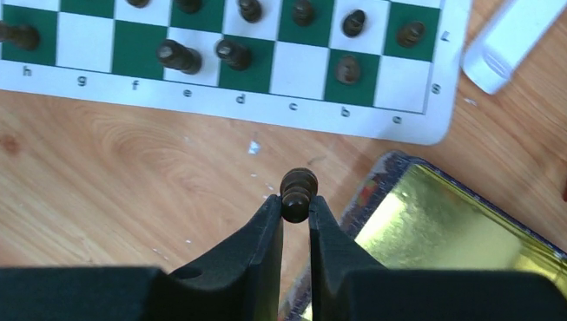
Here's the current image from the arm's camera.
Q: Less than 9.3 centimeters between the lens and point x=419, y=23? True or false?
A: False.
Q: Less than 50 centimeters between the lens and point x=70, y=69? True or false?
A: True.
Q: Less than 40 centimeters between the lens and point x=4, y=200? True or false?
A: True.
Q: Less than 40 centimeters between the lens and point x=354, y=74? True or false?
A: True.
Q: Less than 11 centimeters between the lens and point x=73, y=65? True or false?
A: False.
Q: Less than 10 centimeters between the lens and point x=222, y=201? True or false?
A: False.
